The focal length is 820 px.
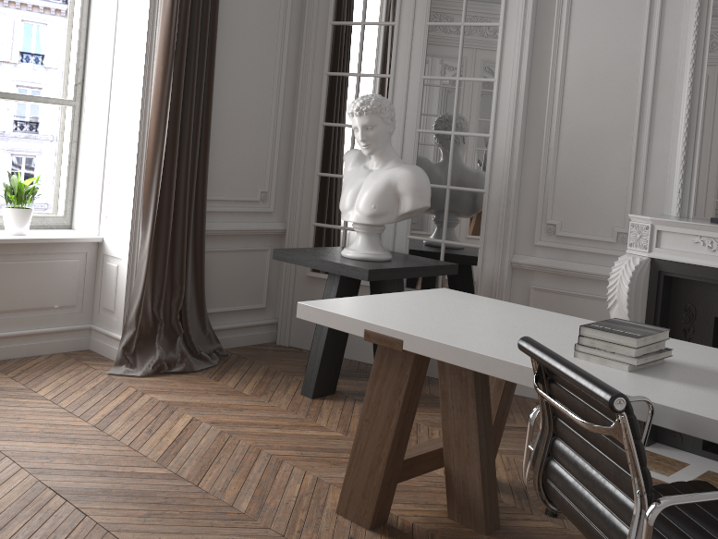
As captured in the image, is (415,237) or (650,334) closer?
(650,334)

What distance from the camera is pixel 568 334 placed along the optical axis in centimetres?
296

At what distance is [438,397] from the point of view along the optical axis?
4.71 metres

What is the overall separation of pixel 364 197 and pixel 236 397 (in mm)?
1250

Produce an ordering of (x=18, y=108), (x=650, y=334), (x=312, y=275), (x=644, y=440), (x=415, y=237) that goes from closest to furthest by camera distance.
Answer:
(x=644, y=440) → (x=650, y=334) → (x=415, y=237) → (x=312, y=275) → (x=18, y=108)

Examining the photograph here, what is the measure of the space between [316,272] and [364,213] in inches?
44.0

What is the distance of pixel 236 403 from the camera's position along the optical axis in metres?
4.31

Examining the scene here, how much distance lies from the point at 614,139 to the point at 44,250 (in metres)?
3.33

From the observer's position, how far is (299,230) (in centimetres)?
550

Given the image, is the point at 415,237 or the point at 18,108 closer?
the point at 415,237

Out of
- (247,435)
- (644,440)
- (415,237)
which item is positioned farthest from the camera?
(415,237)

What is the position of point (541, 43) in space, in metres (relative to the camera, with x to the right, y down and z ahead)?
(1.08, -1.32, 4.66)

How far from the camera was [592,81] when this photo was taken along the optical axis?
4.54 meters

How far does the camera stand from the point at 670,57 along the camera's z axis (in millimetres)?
4327

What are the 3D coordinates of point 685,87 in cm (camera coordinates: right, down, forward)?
(175, -97, 425)

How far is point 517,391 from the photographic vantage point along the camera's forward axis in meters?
4.89

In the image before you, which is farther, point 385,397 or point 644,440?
point 385,397

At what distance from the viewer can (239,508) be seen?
10.2 ft

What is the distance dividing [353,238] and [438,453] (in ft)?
7.41

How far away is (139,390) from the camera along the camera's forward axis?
4.40 m

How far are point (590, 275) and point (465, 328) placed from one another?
1.95m

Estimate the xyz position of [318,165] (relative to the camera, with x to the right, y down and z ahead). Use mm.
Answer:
(-269, -683, 5372)

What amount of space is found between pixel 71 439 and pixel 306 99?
8.76 ft
